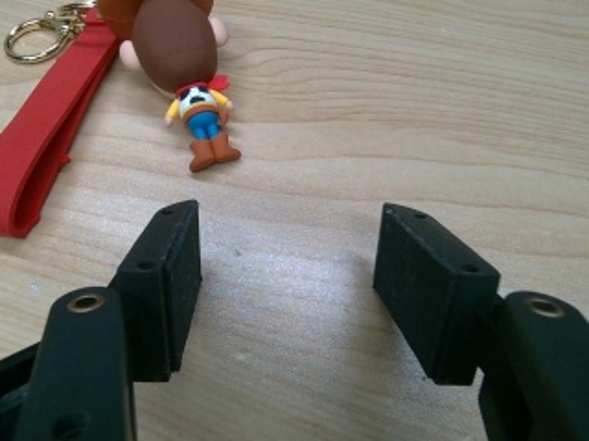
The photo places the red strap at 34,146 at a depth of 0.108 m.
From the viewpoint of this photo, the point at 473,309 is 0.070 m away.
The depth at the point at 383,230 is 0.094 m.
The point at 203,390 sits 0.094 m from the camera.
